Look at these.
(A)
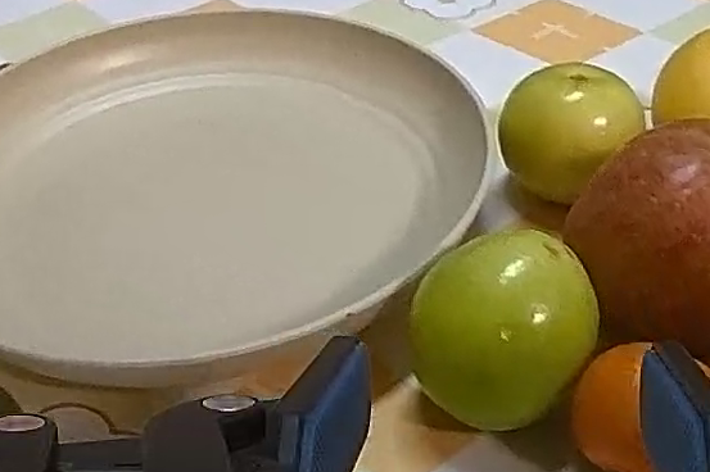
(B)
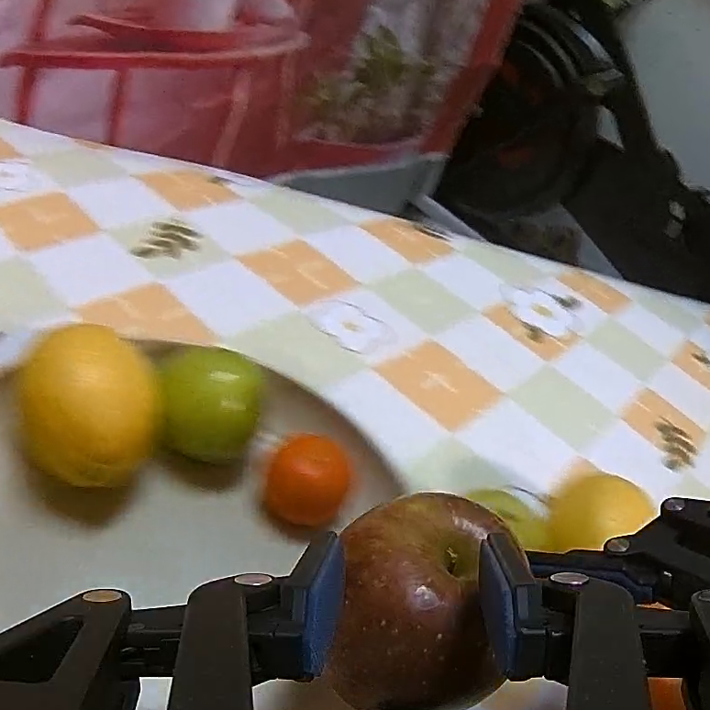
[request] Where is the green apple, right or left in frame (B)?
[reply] left
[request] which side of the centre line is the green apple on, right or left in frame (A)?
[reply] right
